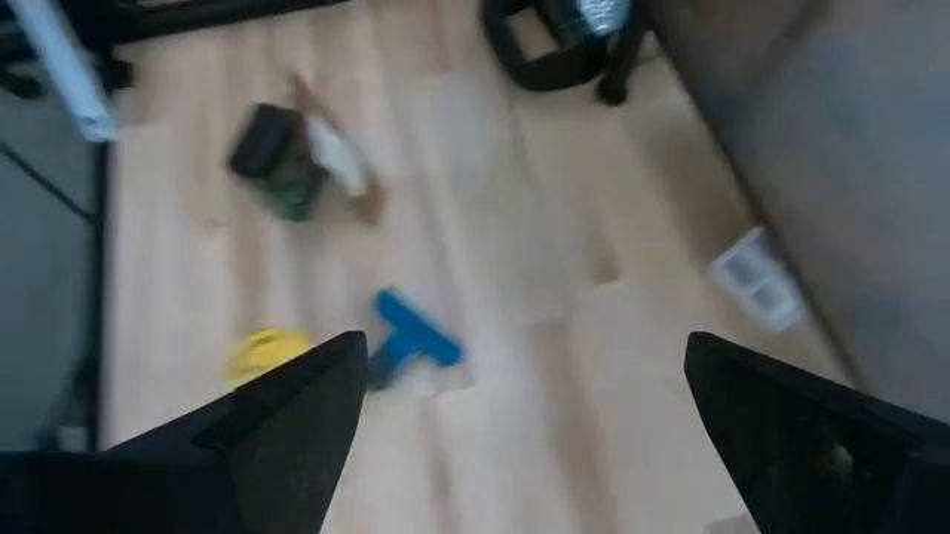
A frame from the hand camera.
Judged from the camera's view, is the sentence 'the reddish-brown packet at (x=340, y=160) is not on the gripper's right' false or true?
True
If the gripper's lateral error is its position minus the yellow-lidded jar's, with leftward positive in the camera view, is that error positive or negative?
Negative
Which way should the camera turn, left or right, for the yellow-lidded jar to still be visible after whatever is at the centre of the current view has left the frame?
Left
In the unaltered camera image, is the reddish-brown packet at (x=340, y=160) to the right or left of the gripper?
Left
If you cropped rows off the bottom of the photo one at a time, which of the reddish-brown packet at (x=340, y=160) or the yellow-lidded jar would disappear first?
The yellow-lidded jar
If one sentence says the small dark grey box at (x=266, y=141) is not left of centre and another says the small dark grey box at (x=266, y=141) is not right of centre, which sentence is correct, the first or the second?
The second
